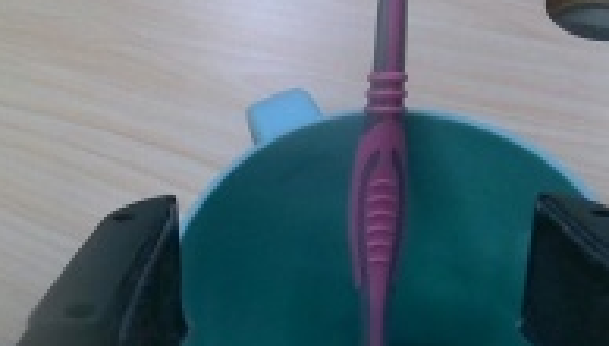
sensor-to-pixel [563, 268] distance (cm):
9
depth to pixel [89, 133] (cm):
31
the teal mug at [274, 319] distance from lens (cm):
18
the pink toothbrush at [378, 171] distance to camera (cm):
15
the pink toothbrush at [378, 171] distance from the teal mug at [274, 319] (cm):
5
